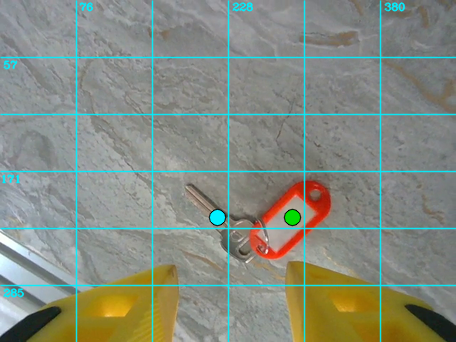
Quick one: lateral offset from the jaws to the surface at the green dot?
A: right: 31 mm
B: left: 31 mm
A: right: 31 mm
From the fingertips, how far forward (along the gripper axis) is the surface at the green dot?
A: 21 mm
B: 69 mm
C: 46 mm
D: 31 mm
C: 46 mm
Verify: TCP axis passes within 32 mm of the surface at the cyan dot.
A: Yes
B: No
A: Yes
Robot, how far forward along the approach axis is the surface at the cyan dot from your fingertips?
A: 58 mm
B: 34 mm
A: 58 mm
